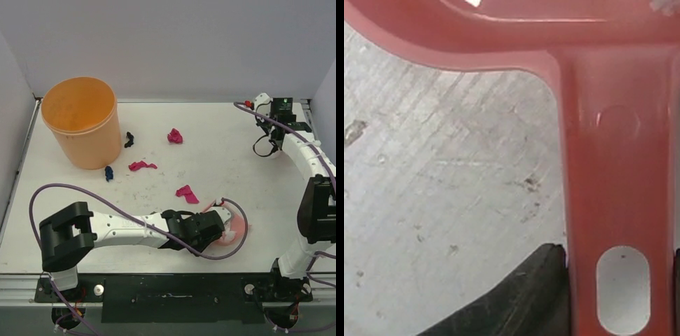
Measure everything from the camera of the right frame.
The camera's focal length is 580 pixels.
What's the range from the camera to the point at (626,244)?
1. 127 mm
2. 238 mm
1
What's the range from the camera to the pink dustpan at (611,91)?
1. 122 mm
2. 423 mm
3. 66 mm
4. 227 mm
1
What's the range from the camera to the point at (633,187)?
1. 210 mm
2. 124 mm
2
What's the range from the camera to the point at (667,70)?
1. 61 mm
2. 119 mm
2
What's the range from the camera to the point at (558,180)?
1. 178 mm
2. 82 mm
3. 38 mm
1
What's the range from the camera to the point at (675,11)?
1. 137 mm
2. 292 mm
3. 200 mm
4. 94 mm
1
